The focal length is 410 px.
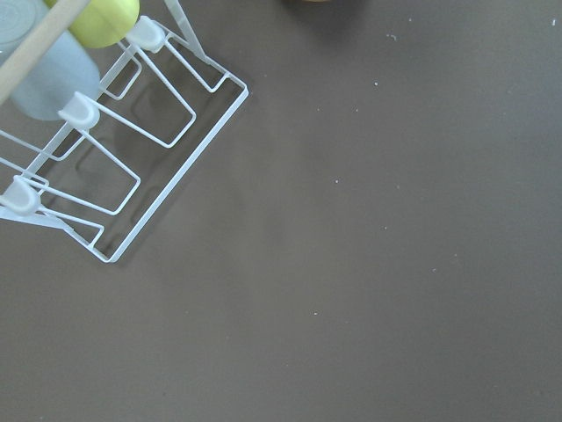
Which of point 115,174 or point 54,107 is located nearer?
point 54,107

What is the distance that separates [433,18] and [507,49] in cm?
8.3

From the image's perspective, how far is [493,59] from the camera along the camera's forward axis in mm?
419

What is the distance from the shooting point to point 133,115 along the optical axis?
1.416 ft

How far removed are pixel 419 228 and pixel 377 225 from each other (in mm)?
41

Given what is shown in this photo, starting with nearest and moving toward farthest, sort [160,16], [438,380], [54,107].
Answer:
1. [54,107]
2. [438,380]
3. [160,16]

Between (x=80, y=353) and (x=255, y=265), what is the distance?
193 mm

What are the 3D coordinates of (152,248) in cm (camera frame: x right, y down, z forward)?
(-13.0, 3.5, 41.3)

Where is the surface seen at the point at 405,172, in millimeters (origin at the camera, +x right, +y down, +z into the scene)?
(124, -41, 408)

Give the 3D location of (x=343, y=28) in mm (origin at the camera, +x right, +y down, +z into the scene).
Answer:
(66, -196, 433)

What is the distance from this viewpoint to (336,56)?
429mm

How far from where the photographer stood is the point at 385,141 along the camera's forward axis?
0.414 metres

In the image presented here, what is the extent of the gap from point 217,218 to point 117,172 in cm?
11.6

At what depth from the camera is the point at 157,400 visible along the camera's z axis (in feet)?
1.286

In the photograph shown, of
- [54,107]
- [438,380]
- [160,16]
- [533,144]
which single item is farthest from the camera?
[160,16]

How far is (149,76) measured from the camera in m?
0.436

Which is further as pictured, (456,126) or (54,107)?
(456,126)

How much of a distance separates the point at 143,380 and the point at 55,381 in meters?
0.089

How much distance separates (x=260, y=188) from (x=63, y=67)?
198 mm

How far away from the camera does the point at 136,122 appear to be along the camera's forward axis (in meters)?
0.430

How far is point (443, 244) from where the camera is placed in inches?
15.60

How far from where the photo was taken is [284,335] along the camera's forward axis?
1.291ft

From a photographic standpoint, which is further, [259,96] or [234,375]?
[259,96]
